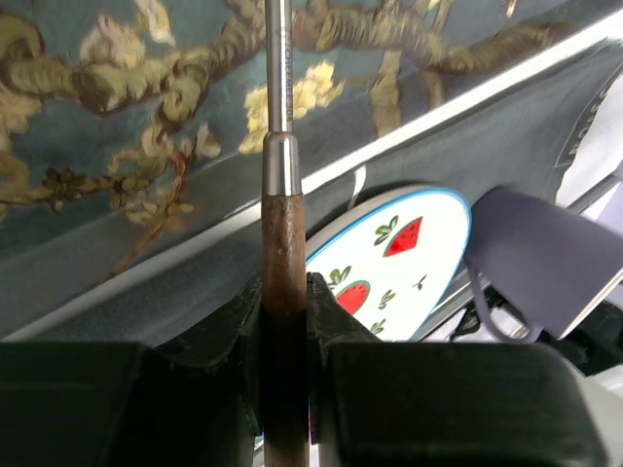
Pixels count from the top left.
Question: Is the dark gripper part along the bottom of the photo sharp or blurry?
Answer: Blurry and dark.

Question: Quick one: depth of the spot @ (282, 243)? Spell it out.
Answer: Ten centimetres

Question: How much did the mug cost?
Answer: Can't tell from the photo.

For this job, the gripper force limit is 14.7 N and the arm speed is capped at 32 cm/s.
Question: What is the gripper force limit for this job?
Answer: The gripper force limit is 14.7 N.

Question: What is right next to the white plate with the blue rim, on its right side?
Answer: A dark purplish-grey mug with a handle is next to the plate.

